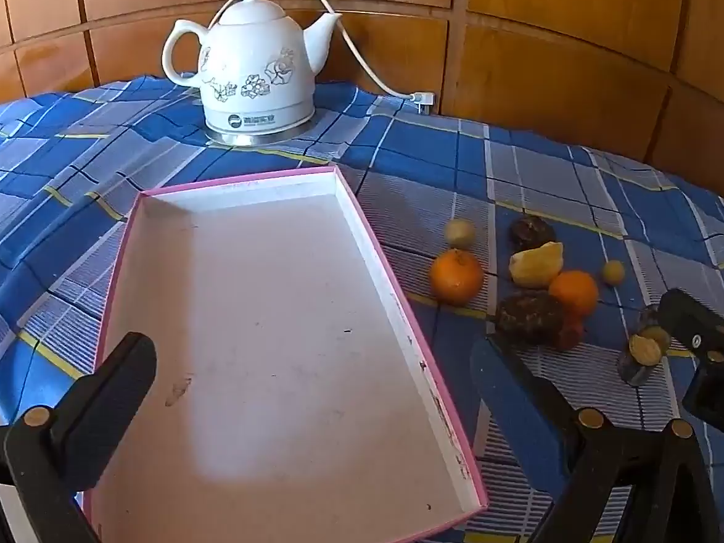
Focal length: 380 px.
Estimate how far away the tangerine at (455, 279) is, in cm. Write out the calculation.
Physical size ~ 3.9 cm
Endpoints: (449, 304), (463, 250)
Size in pixels = sqrt((463 - 449)**2 + (304 - 250)**2) = 56 px
Distance from the camera = focal length * physical size / size in pixels = 380 * 3.9 / 56 = 26.5 cm
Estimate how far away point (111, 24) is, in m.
0.651
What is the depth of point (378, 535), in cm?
13.7
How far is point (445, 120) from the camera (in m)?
0.523
